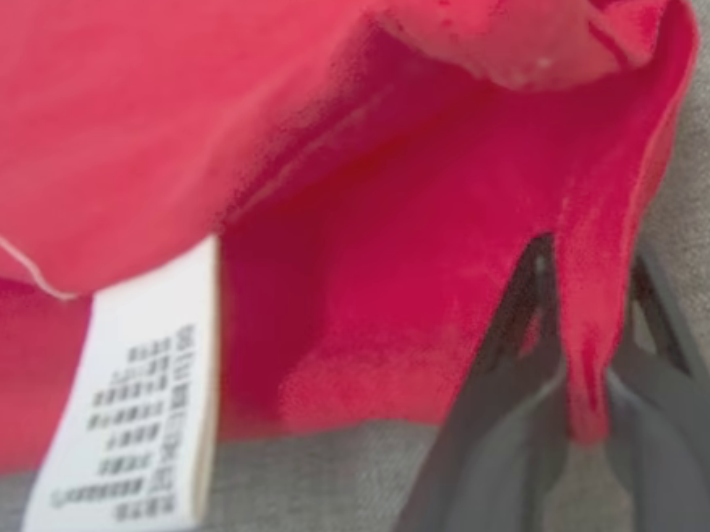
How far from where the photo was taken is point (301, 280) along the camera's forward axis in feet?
0.446

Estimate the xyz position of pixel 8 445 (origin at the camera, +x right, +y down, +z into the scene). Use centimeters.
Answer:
(-5.3, 2.9, 15.1)

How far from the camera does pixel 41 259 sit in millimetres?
149

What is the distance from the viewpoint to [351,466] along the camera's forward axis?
0.398 feet

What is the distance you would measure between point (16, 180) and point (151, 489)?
9.4 cm

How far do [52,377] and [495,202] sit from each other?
0.080 meters

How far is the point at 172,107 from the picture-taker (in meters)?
0.175

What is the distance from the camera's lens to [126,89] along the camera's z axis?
18.5 centimetres

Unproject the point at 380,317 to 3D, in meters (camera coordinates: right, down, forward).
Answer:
(0.004, 0.008, 0.129)

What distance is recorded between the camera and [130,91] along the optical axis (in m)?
0.184

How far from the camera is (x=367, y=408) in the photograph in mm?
123

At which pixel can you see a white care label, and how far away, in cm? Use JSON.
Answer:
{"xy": [128, 398], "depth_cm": 11.6}

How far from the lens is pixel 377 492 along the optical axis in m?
0.117
